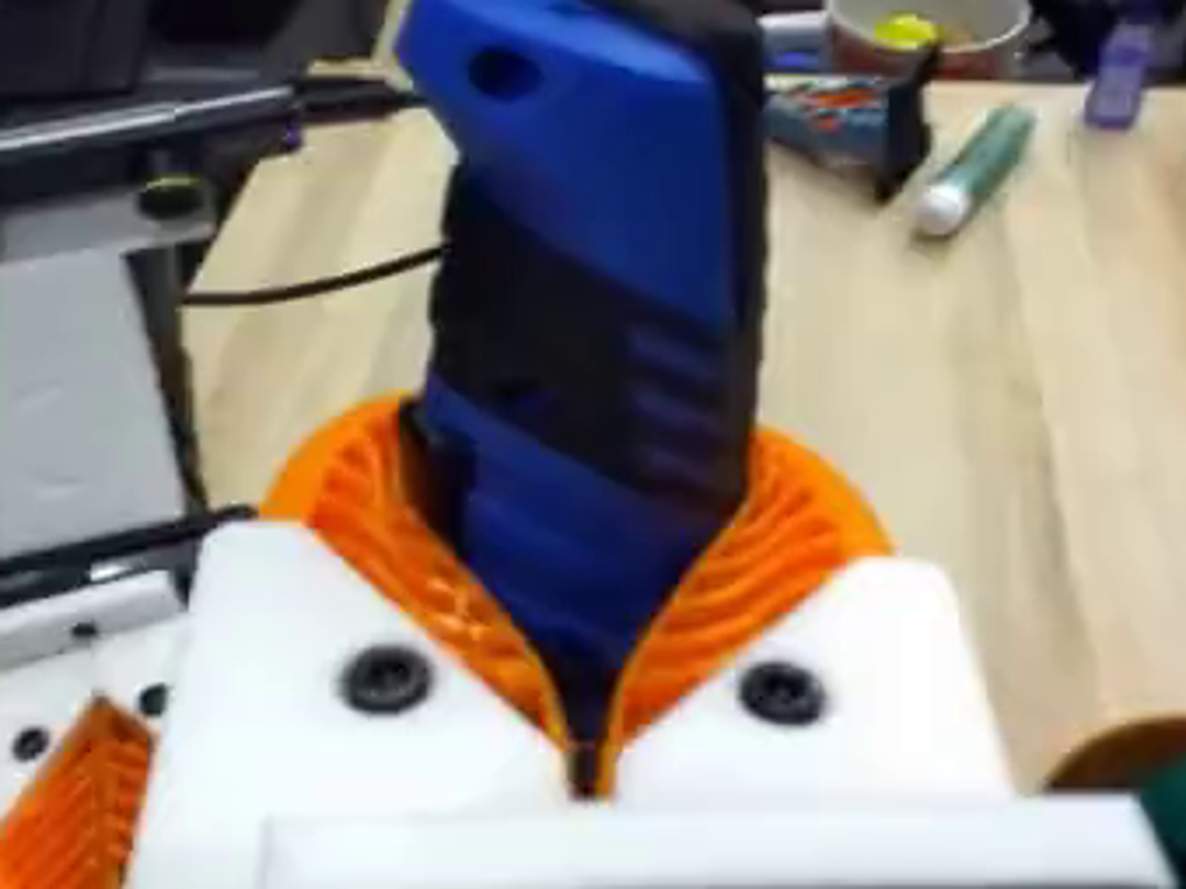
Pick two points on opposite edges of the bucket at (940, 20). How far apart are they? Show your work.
True size: about 15.3 cm
Opposite edges: (826, 15), (1029, 24)
Apparent size = sqrt((1029 - 826)^2 + (24 - 15)^2) = 203 px
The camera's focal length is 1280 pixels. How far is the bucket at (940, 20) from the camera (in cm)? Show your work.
Depth = focal length * true size / apparent size = 1280 * 15.3 / 203 = 96.5 cm
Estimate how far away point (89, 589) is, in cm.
37.2
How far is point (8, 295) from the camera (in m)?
0.367
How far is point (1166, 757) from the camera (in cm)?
43.8
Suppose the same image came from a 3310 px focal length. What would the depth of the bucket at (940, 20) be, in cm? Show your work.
Depth = focal length * true size / apparent size = 3310 * 15.3 / 203 = 249.5 cm
